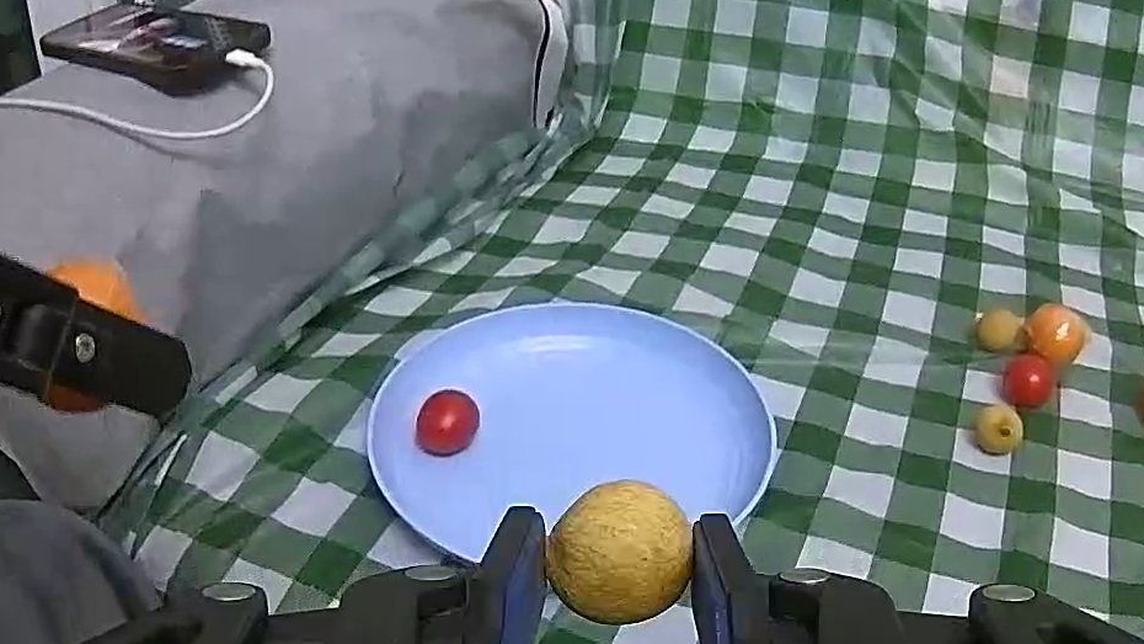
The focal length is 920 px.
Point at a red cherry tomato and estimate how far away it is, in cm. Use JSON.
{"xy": [445, 424], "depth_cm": 43.9}
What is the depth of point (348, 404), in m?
0.46
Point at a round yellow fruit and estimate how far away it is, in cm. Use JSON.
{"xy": [616, 551], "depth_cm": 13.2}
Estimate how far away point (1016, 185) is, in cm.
66.1
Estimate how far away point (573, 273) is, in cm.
56.5
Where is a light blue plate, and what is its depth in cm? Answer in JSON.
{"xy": [582, 395], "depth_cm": 48.4}
